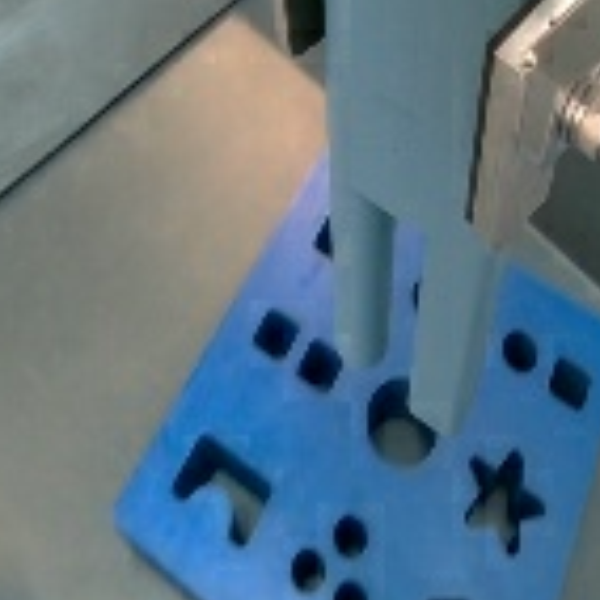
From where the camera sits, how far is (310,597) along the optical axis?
0.358 meters

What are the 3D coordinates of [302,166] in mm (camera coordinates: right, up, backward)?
(2, 80, -527)

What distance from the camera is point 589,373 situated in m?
0.392

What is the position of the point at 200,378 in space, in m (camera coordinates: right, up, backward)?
(-0.058, -0.035, -0.409)

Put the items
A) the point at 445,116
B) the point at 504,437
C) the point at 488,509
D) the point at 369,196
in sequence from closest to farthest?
the point at 445,116 < the point at 369,196 < the point at 504,437 < the point at 488,509

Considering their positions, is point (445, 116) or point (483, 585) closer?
point (445, 116)

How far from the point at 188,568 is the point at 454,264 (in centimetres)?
25.2

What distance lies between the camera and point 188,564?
36.9cm

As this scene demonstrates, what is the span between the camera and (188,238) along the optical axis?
1.668 ft

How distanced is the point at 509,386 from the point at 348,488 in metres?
0.107

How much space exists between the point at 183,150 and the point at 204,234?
0.218 feet

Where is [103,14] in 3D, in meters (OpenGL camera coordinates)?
(-0.162, 0.178, -0.552)

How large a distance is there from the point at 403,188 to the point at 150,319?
35.0cm

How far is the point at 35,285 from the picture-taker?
0.501m

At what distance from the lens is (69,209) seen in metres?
0.525

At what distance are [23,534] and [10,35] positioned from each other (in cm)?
28.2

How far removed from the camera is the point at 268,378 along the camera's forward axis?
0.406 meters

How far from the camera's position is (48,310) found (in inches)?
19.42

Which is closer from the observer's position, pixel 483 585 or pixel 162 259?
pixel 483 585

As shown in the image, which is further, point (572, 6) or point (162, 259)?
point (162, 259)

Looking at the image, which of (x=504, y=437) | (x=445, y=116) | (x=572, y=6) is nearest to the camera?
(x=572, y=6)

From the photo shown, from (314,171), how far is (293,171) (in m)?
0.067

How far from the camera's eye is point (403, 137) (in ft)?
0.496
